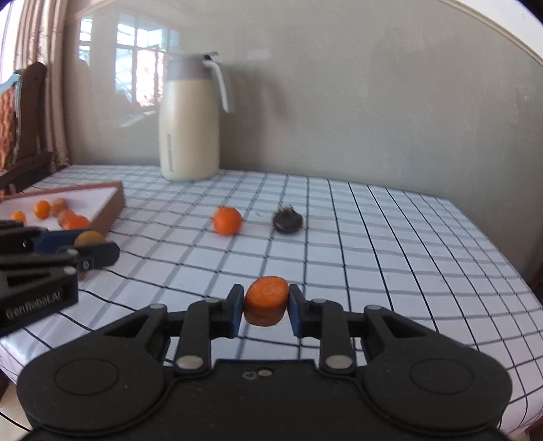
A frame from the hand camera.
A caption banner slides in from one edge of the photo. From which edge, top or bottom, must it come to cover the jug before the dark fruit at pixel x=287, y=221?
top

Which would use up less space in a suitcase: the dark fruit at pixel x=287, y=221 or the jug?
the dark fruit

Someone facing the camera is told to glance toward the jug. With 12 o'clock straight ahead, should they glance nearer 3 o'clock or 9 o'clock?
3 o'clock

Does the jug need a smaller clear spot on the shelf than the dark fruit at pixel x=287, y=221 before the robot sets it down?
no

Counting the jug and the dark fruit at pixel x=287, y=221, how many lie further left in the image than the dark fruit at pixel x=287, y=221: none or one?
one

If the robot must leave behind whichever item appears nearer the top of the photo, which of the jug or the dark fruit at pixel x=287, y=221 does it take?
the dark fruit

